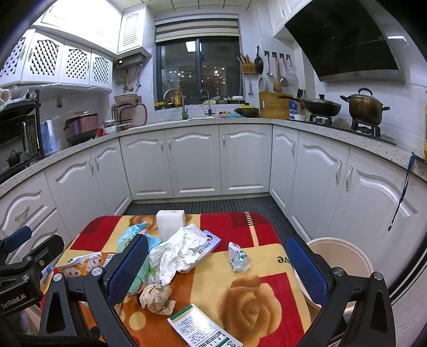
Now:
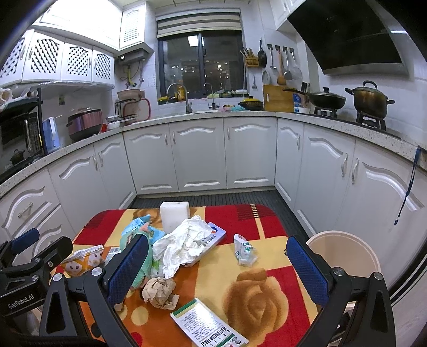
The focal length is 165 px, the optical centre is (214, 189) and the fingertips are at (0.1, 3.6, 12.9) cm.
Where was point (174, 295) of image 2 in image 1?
[170, 301]
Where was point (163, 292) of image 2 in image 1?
[160, 298]
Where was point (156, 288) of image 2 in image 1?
[153, 294]
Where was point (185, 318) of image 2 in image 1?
[181, 323]
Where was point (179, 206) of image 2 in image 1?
[175, 215]
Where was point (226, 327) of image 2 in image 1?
[221, 331]
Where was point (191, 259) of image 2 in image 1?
[187, 266]
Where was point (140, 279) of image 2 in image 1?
[137, 285]
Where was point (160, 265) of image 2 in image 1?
[157, 272]
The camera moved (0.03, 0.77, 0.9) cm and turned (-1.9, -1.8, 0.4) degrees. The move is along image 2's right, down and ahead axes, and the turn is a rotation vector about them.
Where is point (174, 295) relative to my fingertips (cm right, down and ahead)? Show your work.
In image 1: (170, 301)
Lens distortion: too large to triangulate
Estimated depth ≈ 21.5 cm
Right of the camera ≈ -6.4 cm
Down from the camera ≈ 16.6 cm
From the fingertips = (right, down, depth) − fingertips = (-6.4, 16.6, 21.5) − (0.1, 3.6, 12.9) = (-6.5, 13.0, 8.6) cm
If I closed now, would that point be between the fingertips? no
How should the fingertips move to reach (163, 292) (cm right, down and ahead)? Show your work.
In image 1: (160, 298)
Lens distortion: too large to triangulate
Estimated depth ≈ 20.2 cm
Right of the camera ≈ -7.6 cm
Down from the camera ≈ 15.3 cm
From the fingertips = (right, down, depth) − fingertips = (-7.6, 15.3, 20.2) − (0.1, 3.6, 12.9) = (-7.7, 11.7, 7.3) cm
If I closed now, would that point be between the fingertips? no
